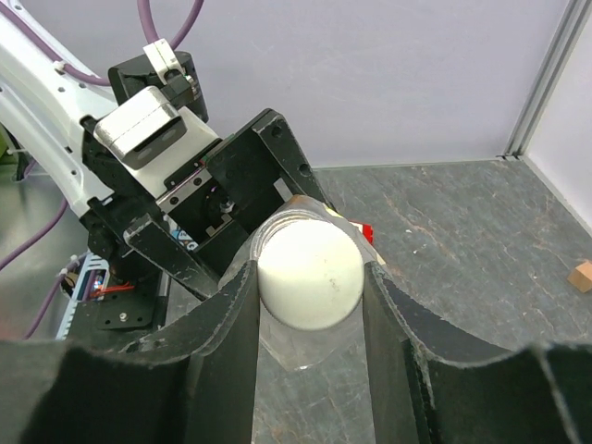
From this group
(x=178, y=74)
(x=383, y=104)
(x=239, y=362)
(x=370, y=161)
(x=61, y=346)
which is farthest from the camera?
(x=370, y=161)

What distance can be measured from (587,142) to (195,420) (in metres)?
0.850

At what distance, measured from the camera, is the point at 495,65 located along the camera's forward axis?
0.752 metres

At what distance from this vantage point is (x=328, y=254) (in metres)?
0.137

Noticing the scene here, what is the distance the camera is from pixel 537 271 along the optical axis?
60.1 cm

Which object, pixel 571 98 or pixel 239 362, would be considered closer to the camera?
pixel 239 362

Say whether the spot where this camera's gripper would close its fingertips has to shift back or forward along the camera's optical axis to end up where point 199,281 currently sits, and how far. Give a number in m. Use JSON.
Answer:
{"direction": "forward", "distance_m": 0.117}

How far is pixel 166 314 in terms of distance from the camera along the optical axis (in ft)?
1.797

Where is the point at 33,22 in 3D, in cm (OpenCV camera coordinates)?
(-24.9, -19.0, 39.3)

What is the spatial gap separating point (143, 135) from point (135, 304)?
1.244 ft

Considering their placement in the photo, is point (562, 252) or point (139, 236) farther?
point (562, 252)

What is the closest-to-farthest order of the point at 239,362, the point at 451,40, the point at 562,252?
the point at 239,362, the point at 562,252, the point at 451,40

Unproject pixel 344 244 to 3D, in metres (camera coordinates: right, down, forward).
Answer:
(0.017, 0.008, 0.137)

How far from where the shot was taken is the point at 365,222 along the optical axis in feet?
2.225

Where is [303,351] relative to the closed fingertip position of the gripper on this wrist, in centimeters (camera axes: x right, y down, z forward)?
(-0.3, 4.3, 3.6)

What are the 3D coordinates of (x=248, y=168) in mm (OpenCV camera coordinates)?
(-33, -37, 281)

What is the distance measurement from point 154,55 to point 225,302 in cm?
18.7

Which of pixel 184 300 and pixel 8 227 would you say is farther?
pixel 8 227

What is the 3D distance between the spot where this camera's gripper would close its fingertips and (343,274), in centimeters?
1.6

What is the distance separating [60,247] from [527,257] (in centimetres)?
73.5

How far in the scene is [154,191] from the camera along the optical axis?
26.6 centimetres

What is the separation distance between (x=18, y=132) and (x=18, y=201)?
1.007 feet

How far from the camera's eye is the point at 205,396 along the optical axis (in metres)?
0.064

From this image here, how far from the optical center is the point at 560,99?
0.750 meters

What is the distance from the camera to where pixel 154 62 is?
9.21 inches

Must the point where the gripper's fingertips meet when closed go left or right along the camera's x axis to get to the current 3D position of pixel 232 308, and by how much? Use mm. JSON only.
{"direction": "left", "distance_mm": 22}

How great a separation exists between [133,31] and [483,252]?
670 mm
